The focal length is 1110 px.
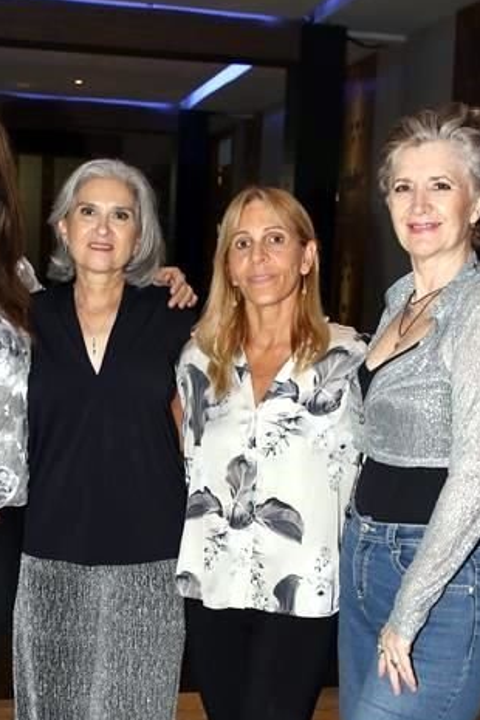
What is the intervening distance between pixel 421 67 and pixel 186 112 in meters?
5.61

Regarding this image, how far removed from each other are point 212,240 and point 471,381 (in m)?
13.2

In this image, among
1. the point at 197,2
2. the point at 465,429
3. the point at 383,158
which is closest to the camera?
the point at 465,429

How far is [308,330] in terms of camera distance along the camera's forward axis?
2.15 meters

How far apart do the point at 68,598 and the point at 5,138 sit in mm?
959

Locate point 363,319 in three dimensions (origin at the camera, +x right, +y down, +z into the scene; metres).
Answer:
(1.09, -0.35, 10.04)

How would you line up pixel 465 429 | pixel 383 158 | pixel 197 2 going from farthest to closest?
1. pixel 197 2
2. pixel 383 158
3. pixel 465 429

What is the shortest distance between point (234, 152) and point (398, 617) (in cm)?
1272

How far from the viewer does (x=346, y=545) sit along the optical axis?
1.97 meters

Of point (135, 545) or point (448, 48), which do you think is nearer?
point (135, 545)

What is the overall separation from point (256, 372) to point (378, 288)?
7746 mm

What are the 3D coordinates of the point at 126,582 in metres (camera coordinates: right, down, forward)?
(-0.23, 0.46, 2.24)

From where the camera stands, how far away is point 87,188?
227 centimetres

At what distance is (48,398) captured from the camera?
221cm

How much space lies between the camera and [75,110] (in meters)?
14.1

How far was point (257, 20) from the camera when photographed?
29.4 feet

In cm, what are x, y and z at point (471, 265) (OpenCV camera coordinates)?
(39, -16, 191)

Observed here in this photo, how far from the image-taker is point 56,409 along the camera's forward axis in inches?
86.9

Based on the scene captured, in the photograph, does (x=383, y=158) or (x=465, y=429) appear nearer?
(x=465, y=429)

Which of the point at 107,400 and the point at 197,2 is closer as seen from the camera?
the point at 107,400

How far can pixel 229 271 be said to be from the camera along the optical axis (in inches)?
87.1

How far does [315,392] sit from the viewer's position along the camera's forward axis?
6.82 feet

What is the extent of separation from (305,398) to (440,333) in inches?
13.5
